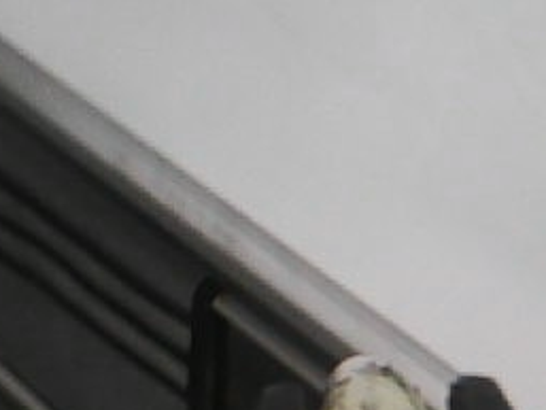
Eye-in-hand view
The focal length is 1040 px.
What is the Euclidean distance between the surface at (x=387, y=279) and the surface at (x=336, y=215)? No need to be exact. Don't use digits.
Thirty-four millimetres
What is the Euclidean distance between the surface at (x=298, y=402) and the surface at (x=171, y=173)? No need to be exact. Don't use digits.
Three hundred sixty millimetres
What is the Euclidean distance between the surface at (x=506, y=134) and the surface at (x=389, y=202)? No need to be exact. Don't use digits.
Fifty-six millimetres
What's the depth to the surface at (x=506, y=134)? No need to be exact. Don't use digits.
Three hundred eighty-one millimetres
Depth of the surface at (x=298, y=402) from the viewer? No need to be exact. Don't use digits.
One hundred eight millimetres
